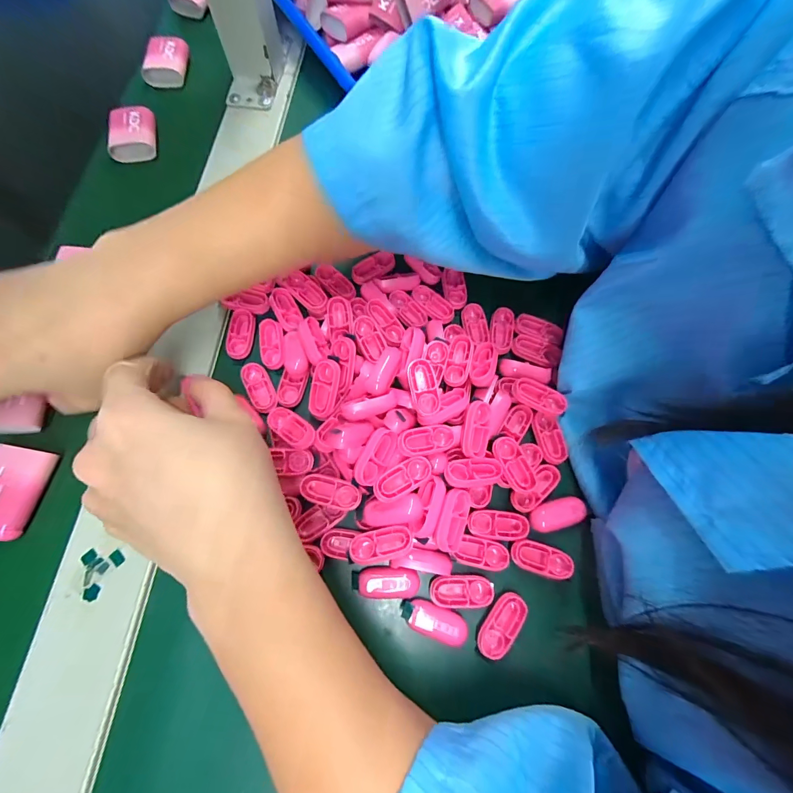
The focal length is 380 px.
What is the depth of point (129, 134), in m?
0.305
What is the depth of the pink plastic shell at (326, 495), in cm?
21.1
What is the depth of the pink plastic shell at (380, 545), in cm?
20.3
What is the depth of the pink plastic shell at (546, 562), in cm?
21.3
